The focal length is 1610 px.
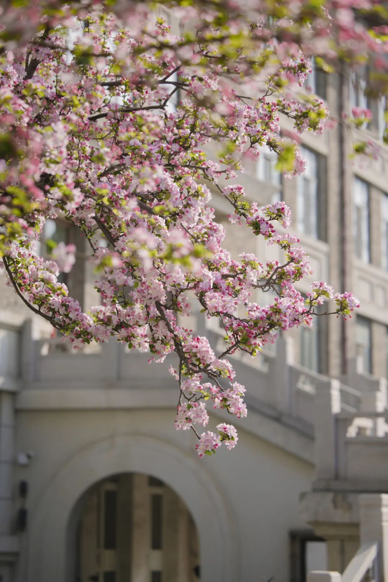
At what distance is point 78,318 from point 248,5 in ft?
19.6

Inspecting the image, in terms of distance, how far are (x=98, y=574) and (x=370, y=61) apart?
71.5 feet

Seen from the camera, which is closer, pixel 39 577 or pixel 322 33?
pixel 322 33

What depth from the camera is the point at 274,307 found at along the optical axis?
13.6 metres

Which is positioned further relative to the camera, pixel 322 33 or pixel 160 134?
pixel 160 134

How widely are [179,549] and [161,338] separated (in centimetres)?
1868

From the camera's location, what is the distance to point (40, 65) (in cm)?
1425

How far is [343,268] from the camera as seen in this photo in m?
40.5

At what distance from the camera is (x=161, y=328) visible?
14062 mm

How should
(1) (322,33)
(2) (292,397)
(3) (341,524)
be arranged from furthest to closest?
(2) (292,397), (3) (341,524), (1) (322,33)

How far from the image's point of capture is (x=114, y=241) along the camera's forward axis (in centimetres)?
1338

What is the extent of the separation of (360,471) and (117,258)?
38.9ft

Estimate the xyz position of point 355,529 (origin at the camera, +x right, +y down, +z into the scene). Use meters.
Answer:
(2.09, 3.09, 20.82)

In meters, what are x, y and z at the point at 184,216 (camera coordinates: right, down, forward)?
(-0.08, -0.62, 13.44)

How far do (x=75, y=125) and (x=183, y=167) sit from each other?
1808mm

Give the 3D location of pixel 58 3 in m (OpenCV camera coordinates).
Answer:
(-0.74, -1.57, 8.79)

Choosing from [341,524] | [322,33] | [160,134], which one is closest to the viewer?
[322,33]

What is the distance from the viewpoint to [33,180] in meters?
9.77

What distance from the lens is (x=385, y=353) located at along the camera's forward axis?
1753 inches

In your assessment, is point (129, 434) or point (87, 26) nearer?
point (87, 26)

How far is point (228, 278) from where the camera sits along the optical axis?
45.9 ft

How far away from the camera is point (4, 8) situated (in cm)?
867

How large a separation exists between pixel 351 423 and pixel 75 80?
9491 millimetres
